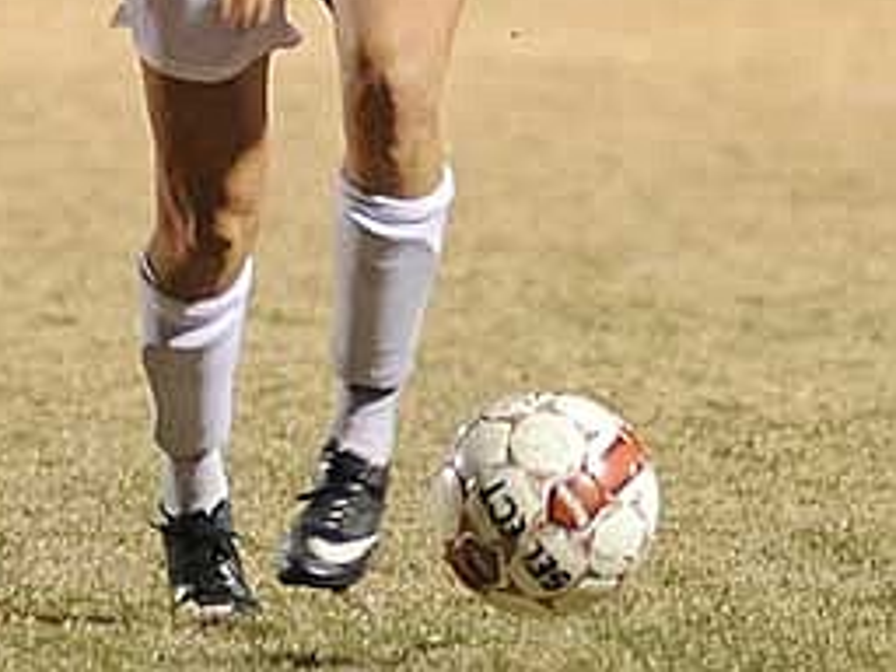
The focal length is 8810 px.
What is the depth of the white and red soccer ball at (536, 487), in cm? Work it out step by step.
Opposite edges: (436, 505), (662, 503)
Real size ≈ 30.8 cm
Size in pixels = √((662 - 436)² + (505 - 503)²) = 226 px
Depth = focal length × real size / size in pixels = 8810 × 30.8 / 226 = 1200.7 cm
